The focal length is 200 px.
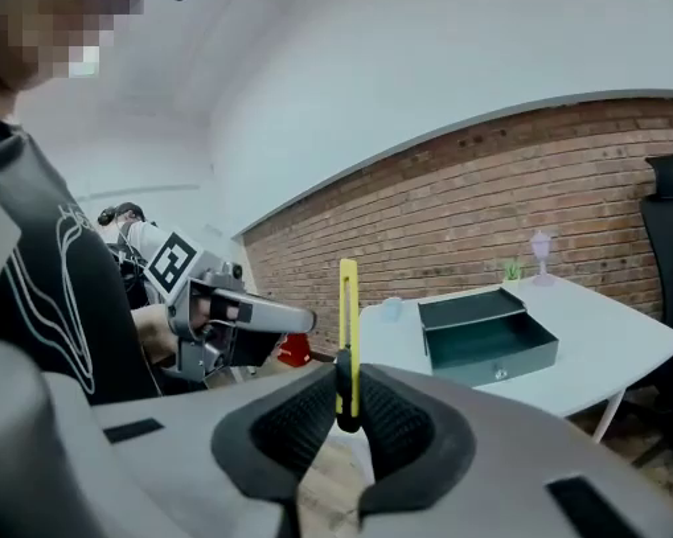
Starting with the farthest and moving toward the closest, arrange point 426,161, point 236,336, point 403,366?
point 426,161 > point 403,366 > point 236,336

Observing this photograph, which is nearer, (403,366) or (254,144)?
(403,366)

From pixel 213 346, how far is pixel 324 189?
123.6 cm

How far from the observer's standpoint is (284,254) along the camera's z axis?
1712mm

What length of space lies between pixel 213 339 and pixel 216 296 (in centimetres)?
4.7

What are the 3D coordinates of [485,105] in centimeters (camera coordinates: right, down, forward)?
(56.5, -63.2, 50.6)

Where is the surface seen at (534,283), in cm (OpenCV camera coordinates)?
(68.6, 5.9, 50.8)

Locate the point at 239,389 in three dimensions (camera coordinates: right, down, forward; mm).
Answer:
(-40, 50, 72)

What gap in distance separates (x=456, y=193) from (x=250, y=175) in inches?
61.19

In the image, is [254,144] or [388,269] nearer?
[388,269]

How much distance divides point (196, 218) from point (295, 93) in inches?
61.64

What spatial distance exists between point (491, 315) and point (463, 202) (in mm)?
638

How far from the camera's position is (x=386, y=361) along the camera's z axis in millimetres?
435

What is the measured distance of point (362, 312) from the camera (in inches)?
30.76

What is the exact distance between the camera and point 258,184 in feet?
4.885

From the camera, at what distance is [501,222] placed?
687 mm

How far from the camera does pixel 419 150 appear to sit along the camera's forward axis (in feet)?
2.730

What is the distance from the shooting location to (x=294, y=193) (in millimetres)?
1261

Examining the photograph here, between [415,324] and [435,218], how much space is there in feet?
1.889

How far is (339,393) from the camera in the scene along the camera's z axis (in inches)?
4.06

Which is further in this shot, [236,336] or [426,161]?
[426,161]

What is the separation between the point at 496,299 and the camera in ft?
1.316

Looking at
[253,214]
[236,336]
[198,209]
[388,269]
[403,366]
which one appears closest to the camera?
[236,336]
